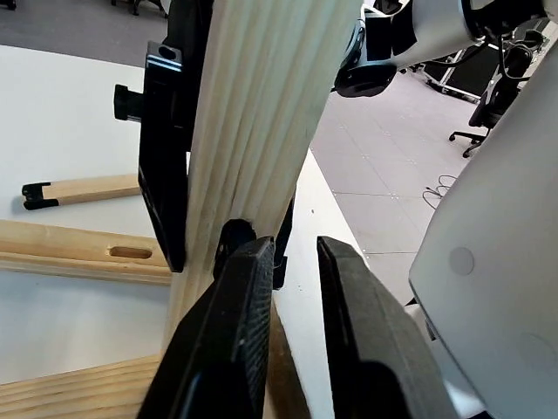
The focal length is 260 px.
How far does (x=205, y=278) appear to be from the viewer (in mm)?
132

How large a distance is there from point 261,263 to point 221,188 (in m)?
0.046

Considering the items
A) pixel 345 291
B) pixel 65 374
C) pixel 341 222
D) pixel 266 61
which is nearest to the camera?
pixel 345 291

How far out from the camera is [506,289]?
0.178 m

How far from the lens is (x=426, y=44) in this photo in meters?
0.263

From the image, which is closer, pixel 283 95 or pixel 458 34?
pixel 283 95

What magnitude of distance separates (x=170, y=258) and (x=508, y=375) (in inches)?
9.12

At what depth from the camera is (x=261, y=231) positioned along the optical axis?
0.121 m

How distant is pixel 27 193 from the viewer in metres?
0.229

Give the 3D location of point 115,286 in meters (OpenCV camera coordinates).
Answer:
(-0.136, 0.048, 0.210)

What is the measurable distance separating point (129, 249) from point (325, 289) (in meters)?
0.206

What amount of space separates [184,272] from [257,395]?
8.1 centimetres

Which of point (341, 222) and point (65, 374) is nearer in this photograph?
point (65, 374)

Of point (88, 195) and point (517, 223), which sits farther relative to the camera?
point (88, 195)

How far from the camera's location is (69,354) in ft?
0.566

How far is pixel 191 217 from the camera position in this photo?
0.380ft

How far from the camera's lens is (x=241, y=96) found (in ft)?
0.304

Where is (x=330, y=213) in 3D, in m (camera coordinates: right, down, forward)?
(0.057, -0.017, 0.349)

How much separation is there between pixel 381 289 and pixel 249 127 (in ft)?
0.236

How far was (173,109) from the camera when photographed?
0.112m

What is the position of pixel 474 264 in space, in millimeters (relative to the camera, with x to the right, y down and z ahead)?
(139, 28, 197)

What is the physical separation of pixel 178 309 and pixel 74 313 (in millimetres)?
108

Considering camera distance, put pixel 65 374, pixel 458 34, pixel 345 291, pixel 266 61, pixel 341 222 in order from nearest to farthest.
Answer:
pixel 345 291 < pixel 266 61 < pixel 65 374 < pixel 458 34 < pixel 341 222
